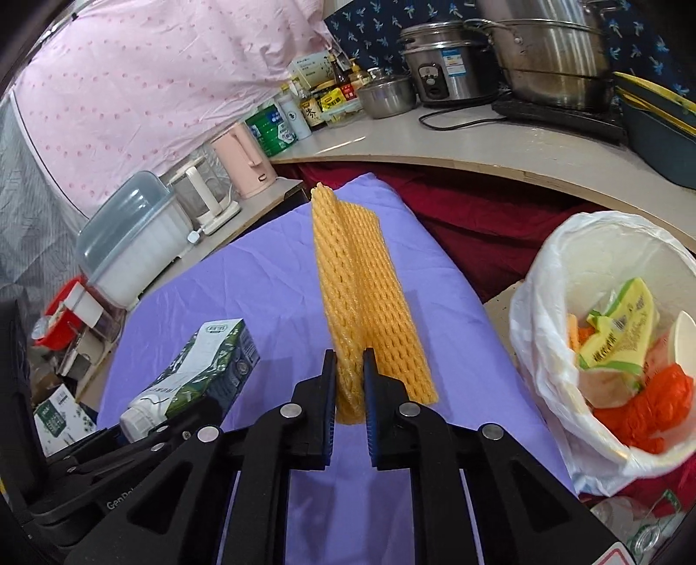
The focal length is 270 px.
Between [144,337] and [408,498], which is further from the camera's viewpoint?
[144,337]

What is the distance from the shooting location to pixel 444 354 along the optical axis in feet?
0.677

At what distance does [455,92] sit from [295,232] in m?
0.548

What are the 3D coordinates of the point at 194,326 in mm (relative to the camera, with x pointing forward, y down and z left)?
(367, 52, 242)

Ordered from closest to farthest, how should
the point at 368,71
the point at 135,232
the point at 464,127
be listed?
the point at 464,127 → the point at 135,232 → the point at 368,71

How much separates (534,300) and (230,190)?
0.888 metres

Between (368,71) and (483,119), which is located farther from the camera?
(368,71)

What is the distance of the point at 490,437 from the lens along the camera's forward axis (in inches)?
2.38

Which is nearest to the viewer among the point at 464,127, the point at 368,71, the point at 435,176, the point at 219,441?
the point at 219,441

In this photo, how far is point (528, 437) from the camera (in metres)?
0.136

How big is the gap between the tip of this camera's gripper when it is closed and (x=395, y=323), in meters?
0.036

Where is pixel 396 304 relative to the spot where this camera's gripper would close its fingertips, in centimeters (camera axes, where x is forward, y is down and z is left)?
(2.6, -3.0, -2.6)

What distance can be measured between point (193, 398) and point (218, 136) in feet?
2.747

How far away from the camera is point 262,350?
0.921ft

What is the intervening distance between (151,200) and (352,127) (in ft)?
2.157

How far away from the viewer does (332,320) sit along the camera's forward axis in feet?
0.407

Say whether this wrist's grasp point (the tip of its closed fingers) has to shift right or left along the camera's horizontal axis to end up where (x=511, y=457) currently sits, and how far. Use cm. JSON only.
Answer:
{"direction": "right", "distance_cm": 4.2}

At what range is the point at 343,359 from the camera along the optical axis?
11.9 centimetres

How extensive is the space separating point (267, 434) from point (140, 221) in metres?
0.793

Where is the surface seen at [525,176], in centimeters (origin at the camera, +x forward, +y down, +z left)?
(27.0, -14.9, -22.6)

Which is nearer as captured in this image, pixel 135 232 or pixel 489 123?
pixel 489 123

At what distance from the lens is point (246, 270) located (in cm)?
41.3

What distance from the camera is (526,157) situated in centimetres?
28.6

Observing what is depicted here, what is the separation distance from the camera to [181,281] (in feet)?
1.631

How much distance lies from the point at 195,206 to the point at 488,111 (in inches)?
34.42

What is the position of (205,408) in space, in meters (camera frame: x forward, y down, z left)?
(0.129, 0.067, 0.083)

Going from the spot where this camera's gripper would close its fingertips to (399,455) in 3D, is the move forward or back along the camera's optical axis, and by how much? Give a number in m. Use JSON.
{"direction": "back", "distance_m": 0.066}
